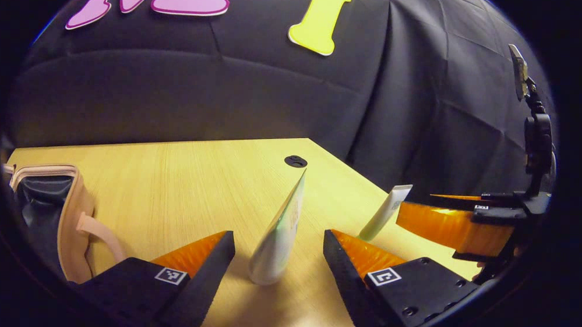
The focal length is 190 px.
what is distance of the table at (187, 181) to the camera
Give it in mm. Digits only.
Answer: 295
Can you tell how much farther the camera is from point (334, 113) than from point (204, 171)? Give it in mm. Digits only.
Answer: 191
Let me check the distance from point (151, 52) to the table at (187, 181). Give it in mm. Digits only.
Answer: 281
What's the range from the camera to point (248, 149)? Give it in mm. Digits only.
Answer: 435
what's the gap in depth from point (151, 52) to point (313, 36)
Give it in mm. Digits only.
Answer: 123
